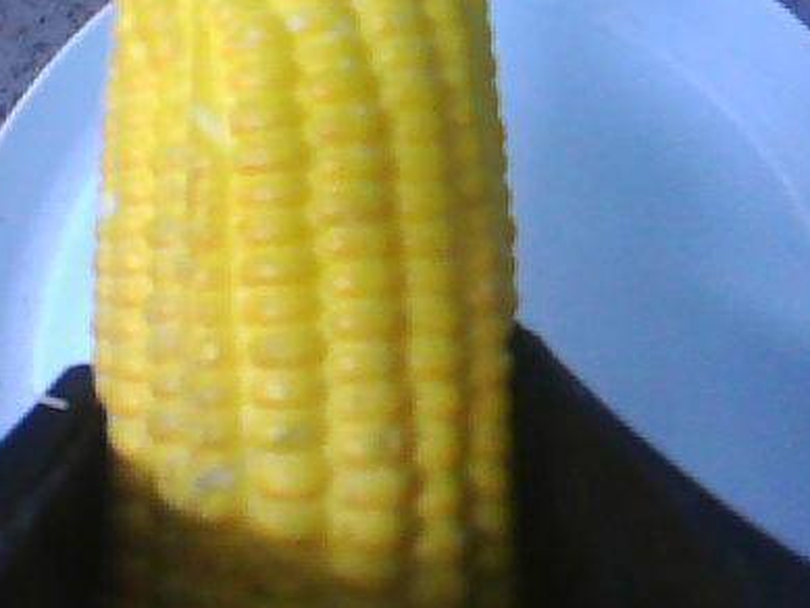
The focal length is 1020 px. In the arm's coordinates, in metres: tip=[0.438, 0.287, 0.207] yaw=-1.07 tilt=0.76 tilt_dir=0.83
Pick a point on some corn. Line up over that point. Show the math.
Corn: at (300, 161)
Where the gripper would land: (319, 438)
Offset right in the picture: about 0.008 m
Offset up in the picture: about 0.022 m
Picture right, in the arm's axes = (cos(yaw), sin(yaw)) = (cos(-1.07), sin(-1.07)) = (0.480, -0.877)
Picture up, in the arm's axes = (-sin(yaw), cos(yaw)) = (0.877, 0.480)
Move = offset right * picture right + offset up * picture up = 0.008 * (0.480, -0.877) + 0.022 * (0.877, 0.480) = (0.023, 0.004) m
Goal = tip + move = (0.438, 0.287) + (0.023, 0.004) = (0.461, 0.291) m
Length of the move = sqrt(0.023^2 + 0.004^2) = 0.023 m
Lined up before moving (within 0.02 m)? 0.023 >= 0.02, so no
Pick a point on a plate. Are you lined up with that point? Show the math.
Plate: at (717, 246)
Where the gripper would land: (319, 438)
Offset right in the picture: about 0.051 m
Offset up in the picture: about 0.037 m
Picture right, in the arm's axes = (cos(yaw), sin(yaw)) = (cos(-1.07), sin(-1.07)) = (0.480, -0.877)
Picture up, in the arm's axes = (-sin(yaw), cos(yaw)) = (0.877, 0.480)
Move = offset right * picture right + offset up * picture up = 0.051 * (0.480, -0.877) + 0.037 * (0.877, 0.480) = (0.057, -0.027) m
Goal = tip + move = (0.438, 0.287) + (0.057, -0.027) = (0.495, 0.260) m
Length of the move = sqrt(0.057^2 + (-0.027)^2) = 0.063 m
Lined up (within 0.02 m)? 0.063 >= 0.02, so no
